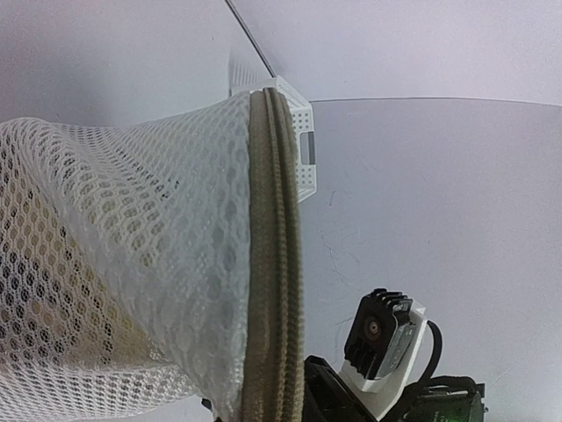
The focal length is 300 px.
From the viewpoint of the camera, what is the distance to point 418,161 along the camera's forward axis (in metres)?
0.768

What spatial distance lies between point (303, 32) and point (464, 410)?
67.9cm

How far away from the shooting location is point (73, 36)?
0.175 m

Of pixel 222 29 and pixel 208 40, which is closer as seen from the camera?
pixel 208 40

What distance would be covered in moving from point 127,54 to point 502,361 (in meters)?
1.039

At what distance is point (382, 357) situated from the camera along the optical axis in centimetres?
15.2

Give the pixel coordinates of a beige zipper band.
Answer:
(272, 264)

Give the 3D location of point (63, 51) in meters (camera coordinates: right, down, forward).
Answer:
(-0.162, -0.119, 0.170)

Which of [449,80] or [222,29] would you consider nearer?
[222,29]

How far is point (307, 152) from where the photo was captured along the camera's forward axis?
70.2 centimetres

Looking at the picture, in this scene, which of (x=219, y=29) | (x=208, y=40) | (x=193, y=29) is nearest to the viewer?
(x=193, y=29)

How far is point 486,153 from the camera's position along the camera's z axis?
2.330ft

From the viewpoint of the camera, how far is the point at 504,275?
0.642 metres

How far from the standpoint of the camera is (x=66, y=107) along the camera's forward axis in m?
0.182

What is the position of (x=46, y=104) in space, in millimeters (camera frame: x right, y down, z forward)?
(-164, -74, 165)

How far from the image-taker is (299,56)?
66.7 centimetres

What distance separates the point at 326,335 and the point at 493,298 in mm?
481

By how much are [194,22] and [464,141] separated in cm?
76.8
